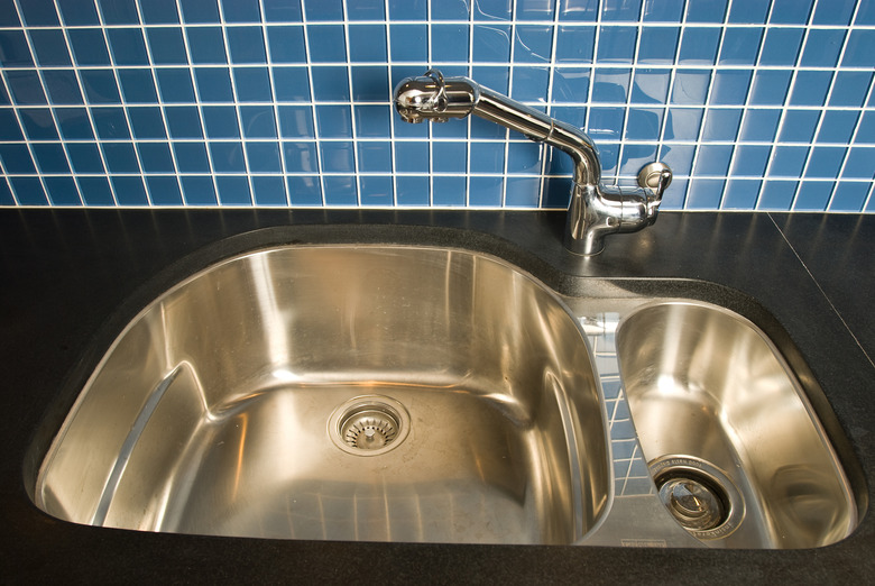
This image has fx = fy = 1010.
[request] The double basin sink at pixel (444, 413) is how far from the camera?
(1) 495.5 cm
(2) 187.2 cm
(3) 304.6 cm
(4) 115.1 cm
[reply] (4)
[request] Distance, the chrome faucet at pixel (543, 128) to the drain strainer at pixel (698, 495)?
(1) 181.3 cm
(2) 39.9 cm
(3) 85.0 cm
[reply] (2)
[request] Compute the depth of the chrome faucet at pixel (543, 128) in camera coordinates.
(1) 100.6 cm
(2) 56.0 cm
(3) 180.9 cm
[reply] (1)
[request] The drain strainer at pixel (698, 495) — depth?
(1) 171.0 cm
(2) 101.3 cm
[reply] (2)
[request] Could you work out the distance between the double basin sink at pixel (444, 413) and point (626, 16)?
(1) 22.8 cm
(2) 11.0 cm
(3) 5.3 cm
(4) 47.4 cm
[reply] (4)
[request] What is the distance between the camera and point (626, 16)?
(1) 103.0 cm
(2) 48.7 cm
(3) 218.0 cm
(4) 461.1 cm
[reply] (1)
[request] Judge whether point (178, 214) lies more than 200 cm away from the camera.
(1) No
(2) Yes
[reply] (1)
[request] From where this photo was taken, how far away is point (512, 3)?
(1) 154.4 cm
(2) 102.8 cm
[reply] (2)
